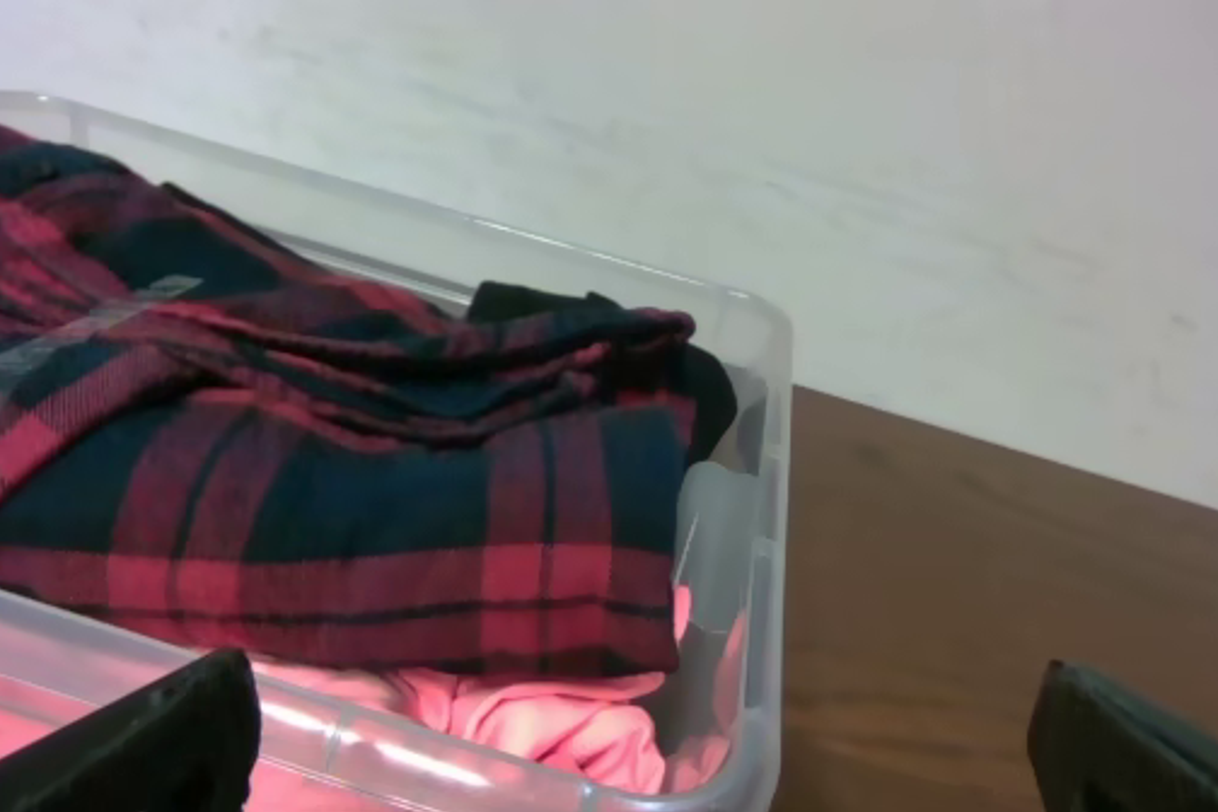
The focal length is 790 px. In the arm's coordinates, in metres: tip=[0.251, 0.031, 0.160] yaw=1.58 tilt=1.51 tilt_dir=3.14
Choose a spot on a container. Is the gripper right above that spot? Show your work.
Container: at (25, 660)
Where the gripper would land: below the picture
Error right in the picture ~ -0.120 m
Error up in the picture ~ 0.052 m
Picture right, in the arm's axes = (cos(yaw), sin(yaw)) = (cos(1.58), sin(1.58)) = (-0.009, 1.000)
Picture up, in the arm's axes = (-sin(yaw), cos(yaw)) = (-1.000, -0.009)
Move = error right * picture right + error up * picture up = -0.120 * (-0.009, 1.000) + 0.052 * (-1.000, -0.009) = (-0.051, -0.120) m
Goal = tip + move = (0.251, 0.031) + (-0.051, -0.120) = (0.200, -0.089) m
Distance to move = sqrt((-0.051)**2 + (-0.120)**2) = 0.130 m
Lined up (within 0.02 m)? 0.130 >= 0.02, so no
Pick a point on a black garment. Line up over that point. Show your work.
Black garment: at (501, 300)
Where the gripper would land: below the picture
Error right in the picture ~ -0.058 m
Error up in the picture ~ 0.269 m
Picture right, in the arm's axes = (cos(yaw), sin(yaw)) = (cos(1.58), sin(1.58)) = (-0.009, 1.000)
Picture up, in the arm's axes = (-sin(yaw), cos(yaw)) = (-1.000, -0.009)
Move = error right * picture right + error up * picture up = -0.058 * (-0.009, 1.000) + 0.269 * (-1.000, -0.009) = (-0.268, -0.060) m
Goal = tip + move = (0.251, 0.031) + (-0.268, -0.060) = (-0.017, -0.029) m
Distance to move = sqrt((-0.268)**2 + (-0.060)**2) = 0.275 m
Lined up before the move (within 0.02 m)? 0.275 >= 0.02, so no
